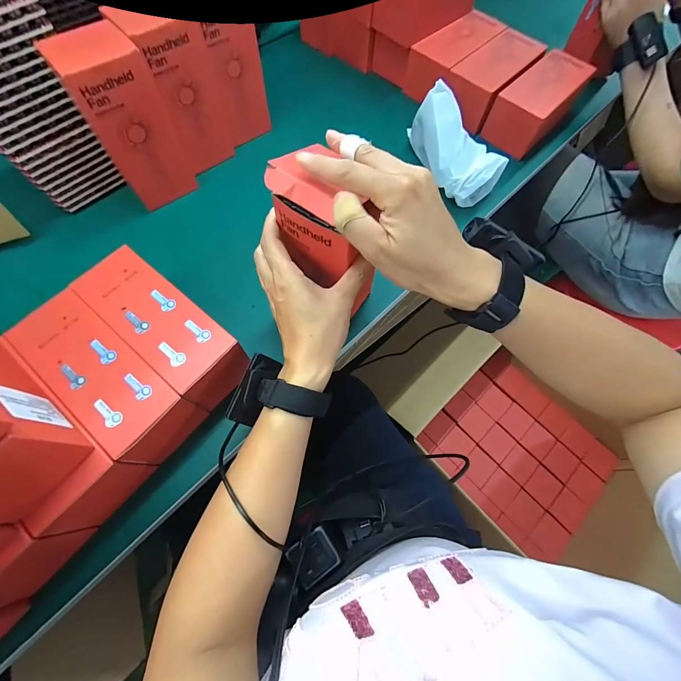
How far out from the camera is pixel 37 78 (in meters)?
0.381

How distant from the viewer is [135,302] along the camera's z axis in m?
0.344

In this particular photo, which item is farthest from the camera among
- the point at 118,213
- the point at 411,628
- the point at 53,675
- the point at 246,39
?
the point at 53,675

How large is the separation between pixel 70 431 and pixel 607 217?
87.3cm

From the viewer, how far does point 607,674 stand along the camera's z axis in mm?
156

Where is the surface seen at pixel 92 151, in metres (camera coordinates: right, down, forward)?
(-0.350, -0.267, 0.463)

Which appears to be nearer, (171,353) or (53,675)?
(171,353)

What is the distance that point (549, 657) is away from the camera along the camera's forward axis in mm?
167

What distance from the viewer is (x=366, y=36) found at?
0.579m

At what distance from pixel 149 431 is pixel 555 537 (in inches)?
37.82

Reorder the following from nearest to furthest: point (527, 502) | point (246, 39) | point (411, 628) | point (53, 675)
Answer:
point (411, 628) → point (246, 39) → point (53, 675) → point (527, 502)

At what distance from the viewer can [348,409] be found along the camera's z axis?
0.626m

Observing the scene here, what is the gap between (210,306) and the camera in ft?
1.909

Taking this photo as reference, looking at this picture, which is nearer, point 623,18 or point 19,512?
point 19,512

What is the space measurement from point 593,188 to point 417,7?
1.446 ft

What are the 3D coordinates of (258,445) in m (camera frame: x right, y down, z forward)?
(-0.069, 0.089, 0.277)

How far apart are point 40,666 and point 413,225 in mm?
878

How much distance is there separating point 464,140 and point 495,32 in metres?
0.237

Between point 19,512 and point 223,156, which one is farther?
point 223,156

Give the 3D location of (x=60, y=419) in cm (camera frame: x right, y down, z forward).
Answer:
(-24.1, 6.8, 28.2)

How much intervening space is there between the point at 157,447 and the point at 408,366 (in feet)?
1.841

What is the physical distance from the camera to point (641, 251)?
61.0 cm

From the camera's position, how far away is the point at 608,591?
20.7 centimetres
